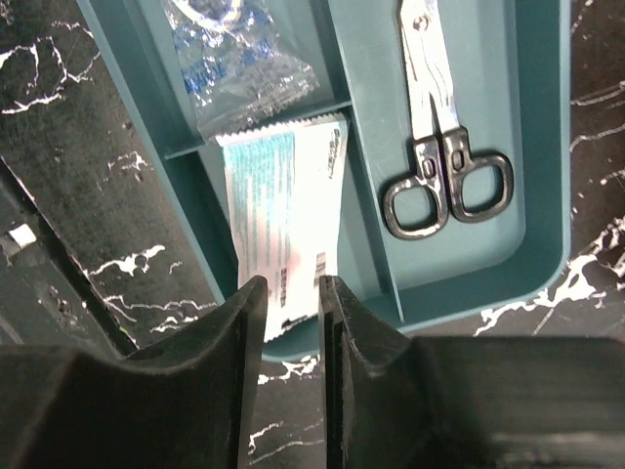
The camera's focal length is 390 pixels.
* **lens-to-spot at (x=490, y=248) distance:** 19.5 cm
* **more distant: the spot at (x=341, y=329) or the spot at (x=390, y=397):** The spot at (x=341, y=329)
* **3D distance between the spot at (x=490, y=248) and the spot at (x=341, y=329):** 13.6 cm
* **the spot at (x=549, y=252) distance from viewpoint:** 17.5 cm
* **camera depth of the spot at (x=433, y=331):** 22.0 cm
